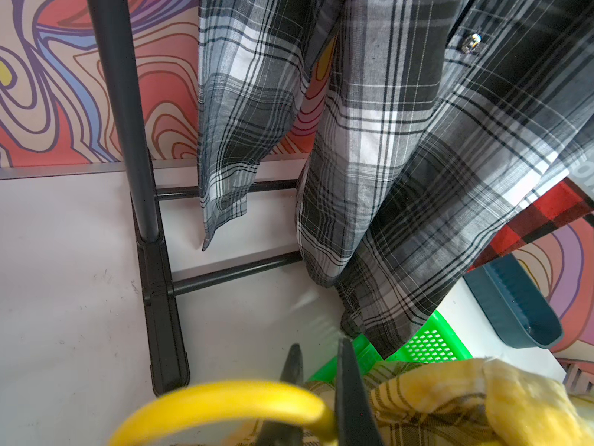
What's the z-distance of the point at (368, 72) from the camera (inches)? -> Approx. 6.9in.
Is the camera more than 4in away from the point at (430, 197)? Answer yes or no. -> Yes.
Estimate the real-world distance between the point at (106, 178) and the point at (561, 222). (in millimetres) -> Approx. 653mm.
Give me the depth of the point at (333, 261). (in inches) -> Approx. 13.4in.
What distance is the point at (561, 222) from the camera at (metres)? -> Approx. 0.287m.
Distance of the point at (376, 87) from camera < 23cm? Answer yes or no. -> Yes.
